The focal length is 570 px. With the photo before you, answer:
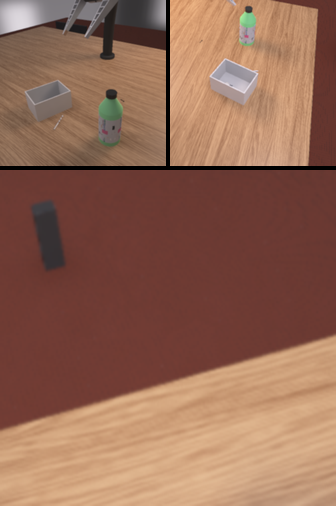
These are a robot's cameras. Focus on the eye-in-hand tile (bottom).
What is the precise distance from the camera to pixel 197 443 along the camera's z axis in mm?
508

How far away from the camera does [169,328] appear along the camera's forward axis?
6.095 feet

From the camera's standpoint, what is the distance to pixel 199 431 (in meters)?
0.517

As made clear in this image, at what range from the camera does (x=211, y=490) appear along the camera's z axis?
0.473 metres

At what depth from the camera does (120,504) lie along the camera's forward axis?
46.2 centimetres
